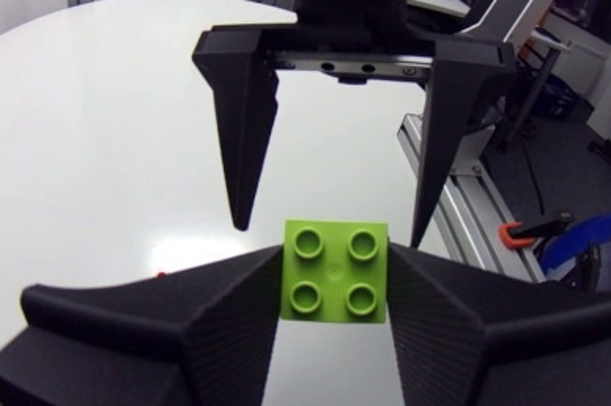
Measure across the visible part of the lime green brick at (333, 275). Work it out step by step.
Actual size ≈ 3.2 cm
Opposite edges: (332, 322), (335, 222)
Size in pixels = sqrt((335 - 332)^2 + (322 - 222)^2) = 100 px
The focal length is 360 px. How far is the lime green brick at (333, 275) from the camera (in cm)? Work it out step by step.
Distance = focal length * actual size / size in pixels = 360 * 3.2 / 100 = 11.5 cm
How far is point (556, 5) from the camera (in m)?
2.415
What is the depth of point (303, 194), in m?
0.378
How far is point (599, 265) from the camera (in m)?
0.278
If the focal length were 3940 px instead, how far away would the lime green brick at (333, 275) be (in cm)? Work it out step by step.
Distance = focal length * actual size / size in pixels = 3940 * 3.2 / 100 = 126.1 cm
